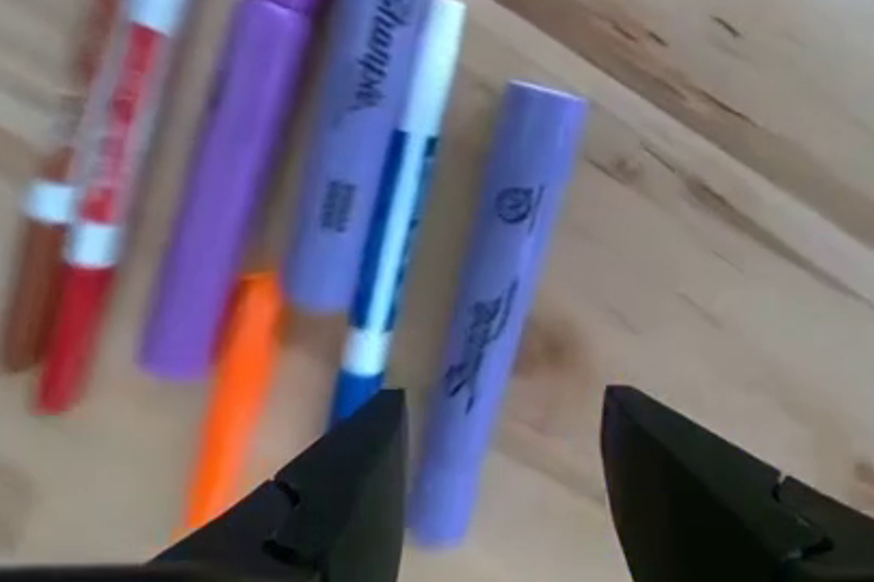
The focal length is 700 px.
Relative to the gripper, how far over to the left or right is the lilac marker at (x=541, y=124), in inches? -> Right: 0.4 inches.
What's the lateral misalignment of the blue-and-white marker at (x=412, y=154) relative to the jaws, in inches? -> Left: 0.7 inches.
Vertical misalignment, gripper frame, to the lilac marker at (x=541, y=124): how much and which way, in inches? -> Up: 1.5 inches.
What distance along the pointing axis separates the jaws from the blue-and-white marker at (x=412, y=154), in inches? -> About 2.5 inches.
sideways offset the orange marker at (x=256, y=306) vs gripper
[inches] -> Left: 2.3 inches.
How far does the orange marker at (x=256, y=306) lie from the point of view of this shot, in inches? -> About 7.0 inches.
